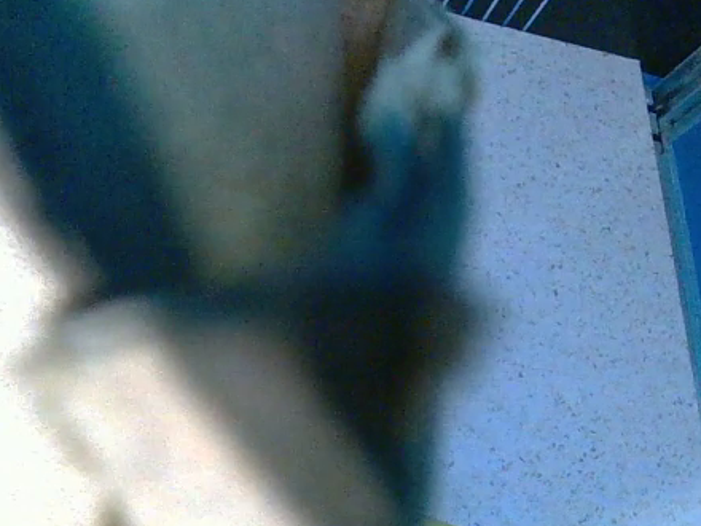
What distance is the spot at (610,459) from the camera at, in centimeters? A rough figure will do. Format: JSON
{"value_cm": 40}

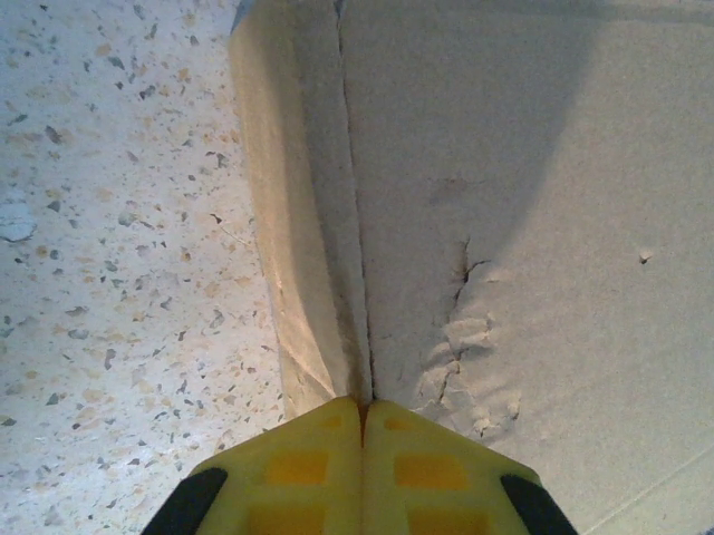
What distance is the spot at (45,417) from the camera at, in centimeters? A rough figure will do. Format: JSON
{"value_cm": 10}

